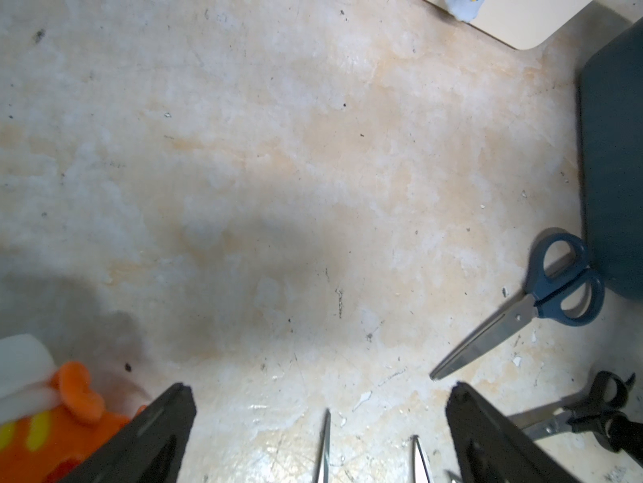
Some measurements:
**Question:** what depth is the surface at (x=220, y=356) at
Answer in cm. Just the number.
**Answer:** 14.2

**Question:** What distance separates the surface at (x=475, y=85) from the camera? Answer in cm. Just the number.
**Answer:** 22.2

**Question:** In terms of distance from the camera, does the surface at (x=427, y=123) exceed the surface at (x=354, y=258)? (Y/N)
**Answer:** Y

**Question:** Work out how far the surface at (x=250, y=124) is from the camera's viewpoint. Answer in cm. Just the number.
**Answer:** 16.7

